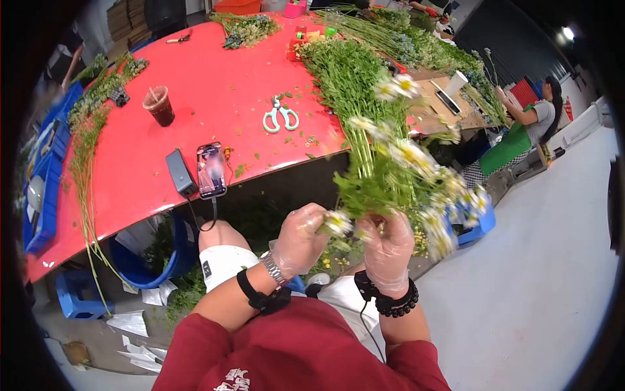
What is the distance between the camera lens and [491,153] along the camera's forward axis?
1314mm

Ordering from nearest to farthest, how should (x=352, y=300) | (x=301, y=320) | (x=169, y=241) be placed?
1. (x=301, y=320)
2. (x=352, y=300)
3. (x=169, y=241)

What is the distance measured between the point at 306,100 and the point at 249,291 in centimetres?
59.5

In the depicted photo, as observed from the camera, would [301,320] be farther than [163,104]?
No

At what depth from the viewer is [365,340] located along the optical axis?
54.1cm

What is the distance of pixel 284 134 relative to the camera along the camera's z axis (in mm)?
550

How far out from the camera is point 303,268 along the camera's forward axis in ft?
1.061

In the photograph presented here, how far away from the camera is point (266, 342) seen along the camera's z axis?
275mm

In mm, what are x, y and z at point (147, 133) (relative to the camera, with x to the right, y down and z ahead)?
(-574, -236, 456)

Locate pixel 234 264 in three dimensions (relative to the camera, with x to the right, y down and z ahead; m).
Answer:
(-0.247, 0.177, 0.535)

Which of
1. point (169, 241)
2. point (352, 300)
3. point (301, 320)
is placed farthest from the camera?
point (169, 241)

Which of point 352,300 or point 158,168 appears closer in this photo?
point 158,168

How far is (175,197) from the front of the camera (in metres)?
0.446

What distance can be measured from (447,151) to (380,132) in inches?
63.98

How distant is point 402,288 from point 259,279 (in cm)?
24.1

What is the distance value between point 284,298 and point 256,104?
1.836 feet

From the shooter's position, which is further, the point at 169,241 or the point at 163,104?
the point at 169,241

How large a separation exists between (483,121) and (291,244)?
4.982ft

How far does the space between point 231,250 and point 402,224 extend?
19.32 inches

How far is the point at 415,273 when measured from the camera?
4.390ft

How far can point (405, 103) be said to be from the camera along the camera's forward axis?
2.288 feet

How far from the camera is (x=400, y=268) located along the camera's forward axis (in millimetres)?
266

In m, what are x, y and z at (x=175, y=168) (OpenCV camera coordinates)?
(-0.360, -0.090, 0.404)
